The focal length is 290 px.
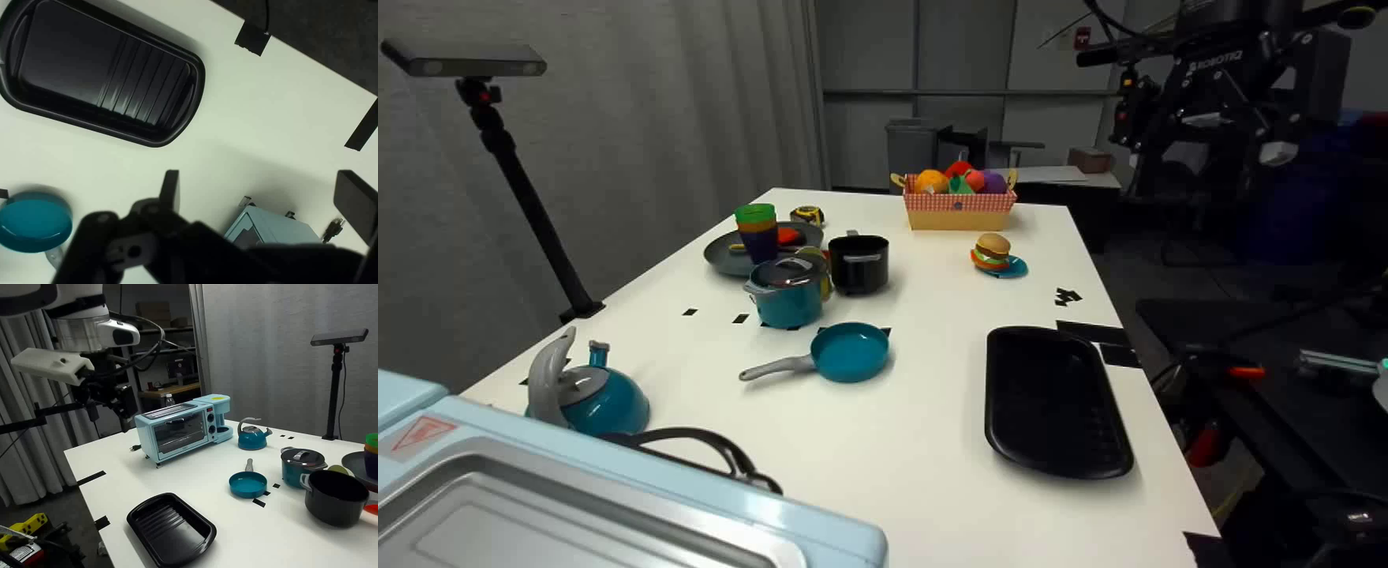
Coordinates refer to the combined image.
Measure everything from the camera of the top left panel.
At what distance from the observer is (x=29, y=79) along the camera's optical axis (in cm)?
38.6

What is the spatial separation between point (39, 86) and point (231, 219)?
43.8cm

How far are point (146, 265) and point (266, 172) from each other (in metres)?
0.486

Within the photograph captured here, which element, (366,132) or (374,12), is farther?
(374,12)

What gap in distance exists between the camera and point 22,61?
373mm

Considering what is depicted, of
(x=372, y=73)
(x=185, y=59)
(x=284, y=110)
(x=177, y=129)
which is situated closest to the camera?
(x=185, y=59)

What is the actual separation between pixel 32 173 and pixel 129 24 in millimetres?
269

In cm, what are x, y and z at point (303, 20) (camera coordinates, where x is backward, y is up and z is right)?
(-128.5, 54.8, 51.8)

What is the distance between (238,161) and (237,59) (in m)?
0.194

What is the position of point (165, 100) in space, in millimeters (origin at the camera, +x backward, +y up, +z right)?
(-445, 63, -36)

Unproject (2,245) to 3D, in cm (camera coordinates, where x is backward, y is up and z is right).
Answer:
(-47.3, -16.5, -29.7)

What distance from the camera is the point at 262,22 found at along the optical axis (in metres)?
1.280

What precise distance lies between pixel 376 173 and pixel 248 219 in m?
0.343

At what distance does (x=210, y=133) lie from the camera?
494mm

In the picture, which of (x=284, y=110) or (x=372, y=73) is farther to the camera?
(x=372, y=73)

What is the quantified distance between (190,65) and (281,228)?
36.9cm

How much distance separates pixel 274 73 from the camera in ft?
1.533

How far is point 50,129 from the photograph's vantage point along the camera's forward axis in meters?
0.424

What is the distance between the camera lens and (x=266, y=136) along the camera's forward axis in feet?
1.725

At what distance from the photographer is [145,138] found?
0.440m

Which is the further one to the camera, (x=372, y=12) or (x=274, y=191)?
(x=372, y=12)

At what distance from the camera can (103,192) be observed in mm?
502

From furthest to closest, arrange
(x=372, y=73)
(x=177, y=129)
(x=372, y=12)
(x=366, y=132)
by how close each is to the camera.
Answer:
(x=372, y=73) > (x=372, y=12) > (x=366, y=132) > (x=177, y=129)
